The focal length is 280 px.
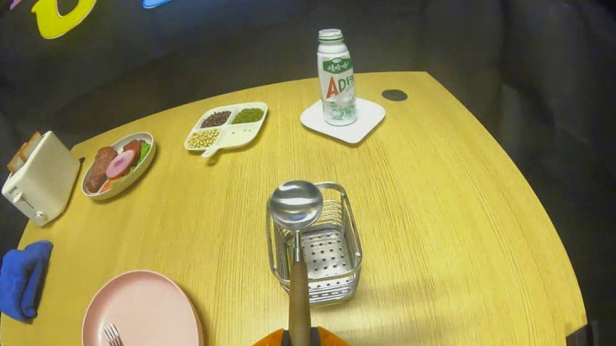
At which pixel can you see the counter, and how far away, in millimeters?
(455,246), 288 millimeters

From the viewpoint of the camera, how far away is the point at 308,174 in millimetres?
421

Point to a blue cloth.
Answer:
(23, 280)

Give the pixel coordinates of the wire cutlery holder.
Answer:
[338,246]

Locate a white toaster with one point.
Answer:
[41, 176]

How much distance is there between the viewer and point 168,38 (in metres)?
0.57

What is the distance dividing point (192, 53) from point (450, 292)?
78.3 cm

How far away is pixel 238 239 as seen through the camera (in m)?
0.35

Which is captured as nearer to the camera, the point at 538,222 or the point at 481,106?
the point at 538,222

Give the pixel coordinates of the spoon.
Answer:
(297, 262)

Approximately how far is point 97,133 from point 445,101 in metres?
1.05

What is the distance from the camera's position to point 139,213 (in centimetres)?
42.0

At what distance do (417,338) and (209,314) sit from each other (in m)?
0.24

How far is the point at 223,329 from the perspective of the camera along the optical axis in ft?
0.82

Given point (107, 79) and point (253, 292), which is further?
point (107, 79)

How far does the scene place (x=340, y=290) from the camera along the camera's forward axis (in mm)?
239

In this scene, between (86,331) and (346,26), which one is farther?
(346,26)

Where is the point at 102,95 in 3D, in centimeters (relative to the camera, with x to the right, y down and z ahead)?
(-62.6, -32.2, 65.9)

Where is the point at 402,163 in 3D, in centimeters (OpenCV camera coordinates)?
(14.5, -2.1, 40.8)

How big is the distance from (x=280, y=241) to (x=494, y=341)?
0.884ft

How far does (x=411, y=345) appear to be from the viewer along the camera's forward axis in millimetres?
208

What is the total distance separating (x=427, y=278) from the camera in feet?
0.87

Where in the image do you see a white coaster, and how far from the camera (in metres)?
(363, 123), 0.485 metres
